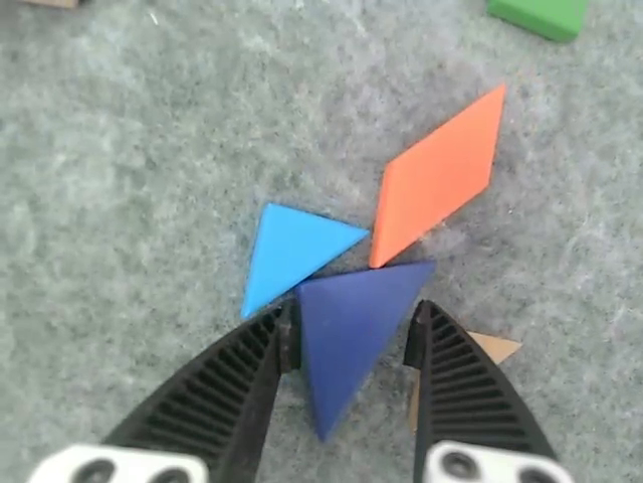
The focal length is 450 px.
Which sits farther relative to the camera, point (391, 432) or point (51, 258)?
point (391, 432)

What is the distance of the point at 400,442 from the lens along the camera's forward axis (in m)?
0.153

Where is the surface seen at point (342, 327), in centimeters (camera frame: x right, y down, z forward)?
(0.3, 2.6, 14.0)

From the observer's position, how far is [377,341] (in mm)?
143

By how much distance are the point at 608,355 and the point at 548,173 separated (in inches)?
2.95

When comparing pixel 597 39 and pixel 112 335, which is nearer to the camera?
pixel 112 335

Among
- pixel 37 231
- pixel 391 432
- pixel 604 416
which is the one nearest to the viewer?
pixel 37 231

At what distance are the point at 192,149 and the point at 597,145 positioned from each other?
152 millimetres

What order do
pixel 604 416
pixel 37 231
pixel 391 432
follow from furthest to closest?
pixel 604 416
pixel 391 432
pixel 37 231

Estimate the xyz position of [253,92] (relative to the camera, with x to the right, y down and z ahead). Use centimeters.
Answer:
(-2.4, -4.7, 14.2)

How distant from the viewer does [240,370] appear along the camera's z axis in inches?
3.98

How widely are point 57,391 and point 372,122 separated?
12.4 cm

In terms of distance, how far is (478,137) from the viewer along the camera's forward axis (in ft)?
0.511

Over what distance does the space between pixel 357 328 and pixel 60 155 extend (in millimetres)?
99

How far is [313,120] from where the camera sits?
0.147 m

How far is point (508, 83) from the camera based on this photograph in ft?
0.550

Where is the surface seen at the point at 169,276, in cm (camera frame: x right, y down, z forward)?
(-4.8, 1.0, 13.4)

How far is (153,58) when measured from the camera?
134 mm

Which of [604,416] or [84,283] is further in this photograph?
[604,416]

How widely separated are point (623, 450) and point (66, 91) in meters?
0.233

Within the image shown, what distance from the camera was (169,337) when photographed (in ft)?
0.438

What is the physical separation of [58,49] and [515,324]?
0.561ft

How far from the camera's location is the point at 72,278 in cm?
12.7
